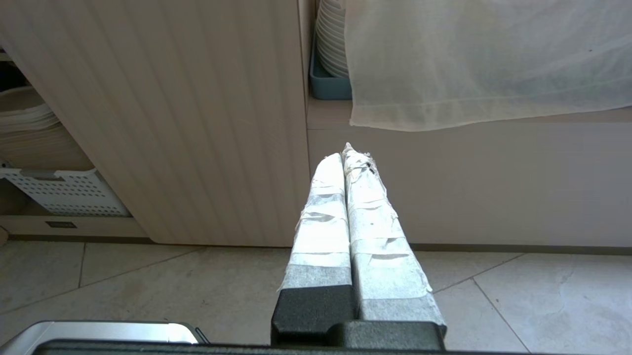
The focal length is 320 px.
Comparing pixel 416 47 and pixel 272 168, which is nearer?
pixel 416 47

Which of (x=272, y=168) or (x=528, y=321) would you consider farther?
(x=528, y=321)

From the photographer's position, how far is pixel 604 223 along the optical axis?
0.654m

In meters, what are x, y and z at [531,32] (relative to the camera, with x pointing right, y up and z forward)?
(0.301, 0.207, 0.430)

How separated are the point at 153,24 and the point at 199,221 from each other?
427 millimetres

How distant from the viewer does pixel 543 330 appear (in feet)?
2.113

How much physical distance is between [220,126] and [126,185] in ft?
0.885

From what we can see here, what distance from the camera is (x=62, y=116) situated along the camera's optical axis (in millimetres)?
500

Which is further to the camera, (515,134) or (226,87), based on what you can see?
(515,134)

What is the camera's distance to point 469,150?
20.57 inches

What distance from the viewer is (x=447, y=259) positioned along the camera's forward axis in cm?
76.0

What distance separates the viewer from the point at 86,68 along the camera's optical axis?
43.6 cm

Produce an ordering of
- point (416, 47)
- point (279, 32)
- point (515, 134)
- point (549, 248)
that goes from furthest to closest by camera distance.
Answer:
point (549, 248) → point (515, 134) → point (416, 47) → point (279, 32)

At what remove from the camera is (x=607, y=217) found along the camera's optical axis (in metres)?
0.636

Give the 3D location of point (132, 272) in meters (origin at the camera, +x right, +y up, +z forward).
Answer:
(-0.454, -0.226, 0.781)

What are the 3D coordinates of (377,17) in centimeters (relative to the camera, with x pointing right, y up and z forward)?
(8.7, 22.6, 43.1)

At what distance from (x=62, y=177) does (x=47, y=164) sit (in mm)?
38

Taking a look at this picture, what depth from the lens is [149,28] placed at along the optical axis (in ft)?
1.271

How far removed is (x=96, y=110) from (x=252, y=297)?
19.17 inches

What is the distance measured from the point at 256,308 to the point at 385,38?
1.966ft

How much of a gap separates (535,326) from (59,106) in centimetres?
97.2

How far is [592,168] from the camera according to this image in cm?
53.9

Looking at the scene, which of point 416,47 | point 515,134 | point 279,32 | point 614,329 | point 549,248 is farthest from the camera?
point 549,248
